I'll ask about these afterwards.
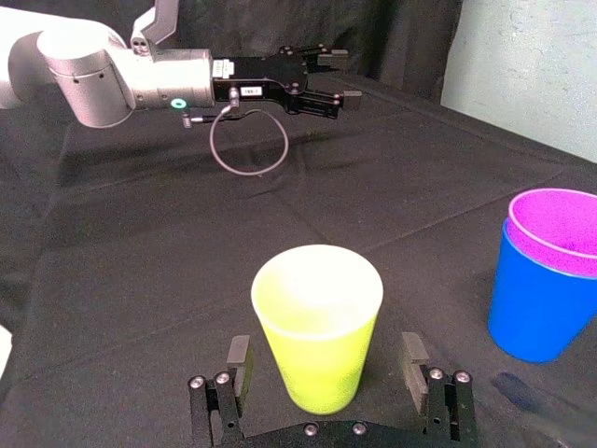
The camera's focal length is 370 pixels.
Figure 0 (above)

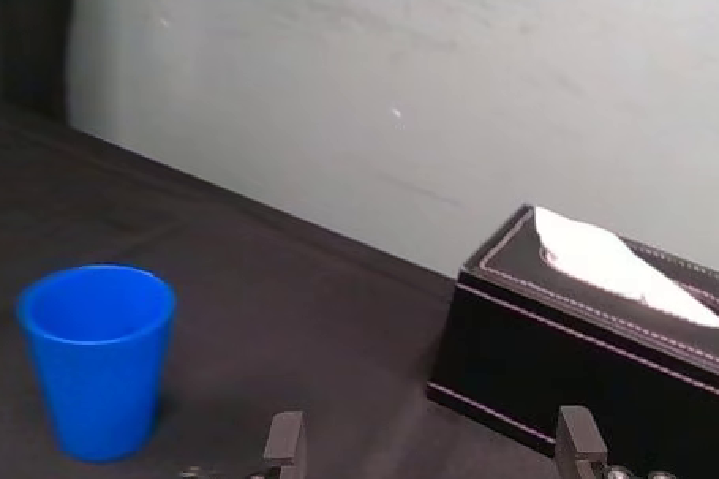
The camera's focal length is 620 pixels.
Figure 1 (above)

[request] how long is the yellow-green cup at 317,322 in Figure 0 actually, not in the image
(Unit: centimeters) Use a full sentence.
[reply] Based on the photo, the length of the yellow-green cup at 317,322 in Figure 0 is estimated at 8.7 centimetres.
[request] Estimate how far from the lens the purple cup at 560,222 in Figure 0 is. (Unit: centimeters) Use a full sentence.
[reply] The camera sees the purple cup at 560,222 in Figure 0 at a depth of 22.3 centimetres.
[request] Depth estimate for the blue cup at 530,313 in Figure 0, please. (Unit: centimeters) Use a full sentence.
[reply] The camera is separated from the blue cup at 530,313 in Figure 0 by 20.4 centimetres.
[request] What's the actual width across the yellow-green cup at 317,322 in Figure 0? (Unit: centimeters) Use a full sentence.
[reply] The yellow-green cup at 317,322 in Figure 0 is approximately 5.6 centimetres in width.
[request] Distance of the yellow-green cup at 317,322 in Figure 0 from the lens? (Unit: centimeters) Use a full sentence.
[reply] Relative to the camera, the yellow-green cup at 317,322 in Figure 0 sits at a depth of 21.1 centimetres.
